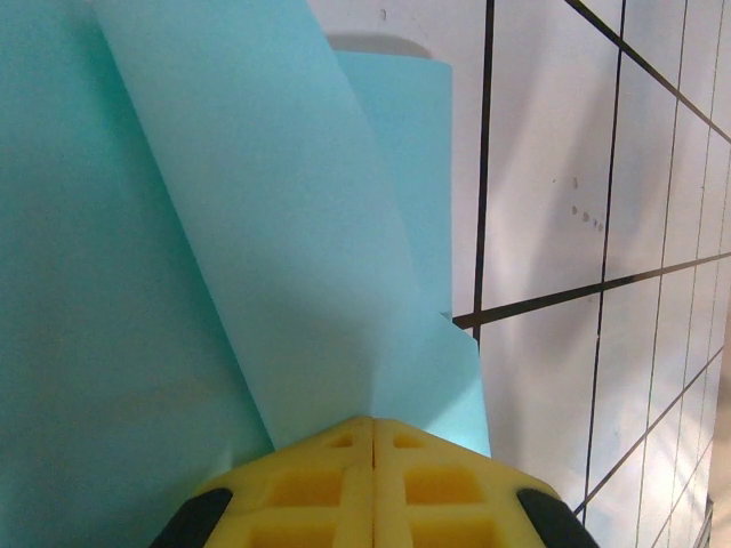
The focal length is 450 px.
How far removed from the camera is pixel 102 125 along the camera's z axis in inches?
2.26

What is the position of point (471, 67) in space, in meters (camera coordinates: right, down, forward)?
(0.027, -0.052, 0.112)

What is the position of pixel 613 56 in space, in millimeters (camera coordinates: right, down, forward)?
(100, -88, 179)

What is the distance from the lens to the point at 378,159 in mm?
86

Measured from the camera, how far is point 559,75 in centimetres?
14.6

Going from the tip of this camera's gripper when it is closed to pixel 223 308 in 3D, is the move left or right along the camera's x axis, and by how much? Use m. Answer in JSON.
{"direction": "left", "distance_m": 0.023}

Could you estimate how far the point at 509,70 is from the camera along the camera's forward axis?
125mm

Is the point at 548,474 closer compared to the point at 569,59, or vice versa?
the point at 569,59

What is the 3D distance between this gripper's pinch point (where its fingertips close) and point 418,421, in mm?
16

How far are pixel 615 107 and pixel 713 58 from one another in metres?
0.198

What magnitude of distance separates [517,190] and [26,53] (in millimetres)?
118

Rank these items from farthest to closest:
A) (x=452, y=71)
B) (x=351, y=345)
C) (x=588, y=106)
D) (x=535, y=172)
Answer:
(x=588, y=106), (x=535, y=172), (x=452, y=71), (x=351, y=345)

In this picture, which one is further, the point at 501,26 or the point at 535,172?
the point at 535,172

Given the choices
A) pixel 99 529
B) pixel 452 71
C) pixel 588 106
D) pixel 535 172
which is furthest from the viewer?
pixel 588 106

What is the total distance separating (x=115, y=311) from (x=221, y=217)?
1.9cm

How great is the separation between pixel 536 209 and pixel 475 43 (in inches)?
2.18

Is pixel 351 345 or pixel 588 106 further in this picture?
pixel 588 106

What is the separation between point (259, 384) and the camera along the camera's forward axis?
0.074 meters

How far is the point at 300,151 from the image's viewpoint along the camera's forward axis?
0.072m

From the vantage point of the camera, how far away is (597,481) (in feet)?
0.711

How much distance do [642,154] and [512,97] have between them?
0.129 meters

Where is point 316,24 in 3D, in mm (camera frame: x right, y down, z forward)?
(-7, -40, 71)

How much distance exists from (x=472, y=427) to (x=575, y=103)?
0.383 feet

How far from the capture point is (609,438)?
22.3cm

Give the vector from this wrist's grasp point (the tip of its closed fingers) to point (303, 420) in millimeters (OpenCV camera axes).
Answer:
(-12, -8, -13)

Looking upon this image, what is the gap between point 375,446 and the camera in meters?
0.077

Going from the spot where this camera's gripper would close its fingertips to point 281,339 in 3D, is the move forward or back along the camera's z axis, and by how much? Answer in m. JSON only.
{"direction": "back", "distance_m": 0.019}
